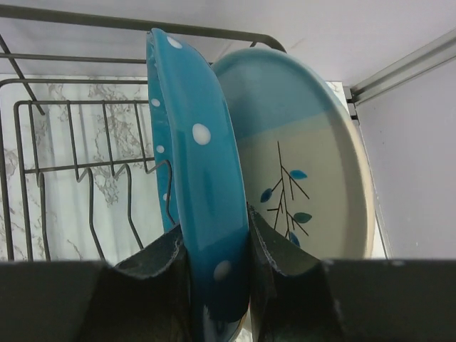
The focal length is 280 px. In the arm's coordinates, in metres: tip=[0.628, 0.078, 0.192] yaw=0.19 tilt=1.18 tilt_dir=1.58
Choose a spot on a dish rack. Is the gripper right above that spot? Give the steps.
Dish rack: pixel (13, 159)
Going straight down, the gripper lands at: (162, 230)
Gap right in the picture ≈ -0.141 m
Gap up in the picture ≈ 0.060 m
Picture right, in the arm's axes = (cos(yaw), sin(yaw)) = (cos(0.19), sin(0.19)) = (0.982, 0.189)
Picture up, in the arm's axes = (-sin(yaw), cos(yaw)) = (-0.189, 0.982)
Move = gap right * picture right + gap up * picture up = -0.141 * (0.982, 0.189) + 0.060 * (-0.189, 0.982) = (-0.150, 0.032) m
Goal = tip + move = (0.628, 0.078) + (-0.150, 0.032) = (0.478, 0.110) m
Distance to move = sqrt((-0.150)^2 + 0.032^2) = 0.153 m
Lined up (within 0.02 m)? 0.153 >= 0.02, so no
